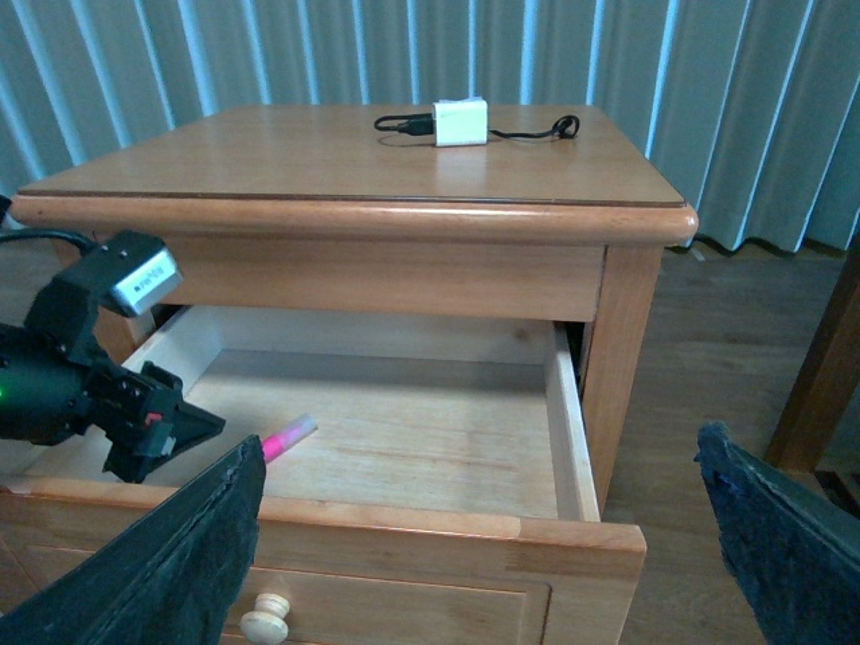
Measured from the fingertips, the drawer at (x=570, y=429) is 0.269 m away.
